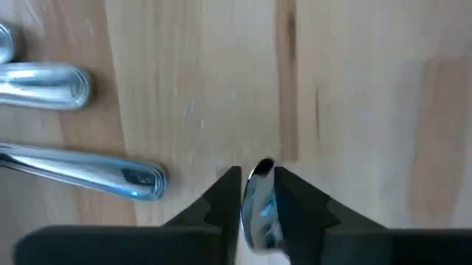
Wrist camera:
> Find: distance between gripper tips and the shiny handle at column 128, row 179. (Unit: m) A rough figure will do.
about 0.07 metres
